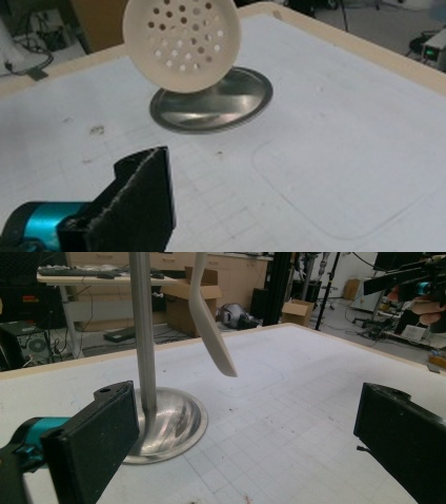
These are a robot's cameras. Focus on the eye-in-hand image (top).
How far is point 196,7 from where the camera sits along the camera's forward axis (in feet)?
1.112

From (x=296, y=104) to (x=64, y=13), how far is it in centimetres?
242.7

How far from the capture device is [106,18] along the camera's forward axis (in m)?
1.916

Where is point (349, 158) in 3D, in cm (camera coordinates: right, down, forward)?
(11.9, 3.0, 33.9)

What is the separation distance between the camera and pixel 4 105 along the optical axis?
53.6 centimetres

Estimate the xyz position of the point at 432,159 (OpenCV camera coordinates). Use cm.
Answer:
(19.0, 3.0, 31.6)

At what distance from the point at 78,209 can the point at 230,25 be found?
0.275 metres

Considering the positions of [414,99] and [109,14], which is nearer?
[414,99]

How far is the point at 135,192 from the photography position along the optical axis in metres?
0.085

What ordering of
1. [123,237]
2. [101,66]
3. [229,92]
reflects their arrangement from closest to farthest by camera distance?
1. [123,237]
2. [229,92]
3. [101,66]

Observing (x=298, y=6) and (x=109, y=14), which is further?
(x=109, y=14)

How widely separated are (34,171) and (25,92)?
0.654 ft

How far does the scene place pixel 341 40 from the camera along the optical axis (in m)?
0.547

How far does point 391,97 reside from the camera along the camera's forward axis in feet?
1.337

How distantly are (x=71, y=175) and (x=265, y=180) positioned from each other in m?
0.192

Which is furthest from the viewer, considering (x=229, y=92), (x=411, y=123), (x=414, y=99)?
(x=229, y=92)

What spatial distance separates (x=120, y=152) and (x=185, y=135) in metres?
0.069

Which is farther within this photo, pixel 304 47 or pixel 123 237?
pixel 304 47

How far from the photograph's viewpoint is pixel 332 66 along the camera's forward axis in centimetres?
48.6

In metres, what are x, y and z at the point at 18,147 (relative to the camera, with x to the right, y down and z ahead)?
(-0.223, 0.025, 0.448)

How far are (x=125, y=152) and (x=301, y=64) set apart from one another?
10.00 inches

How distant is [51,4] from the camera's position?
248.2 centimetres

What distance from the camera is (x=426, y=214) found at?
270 millimetres
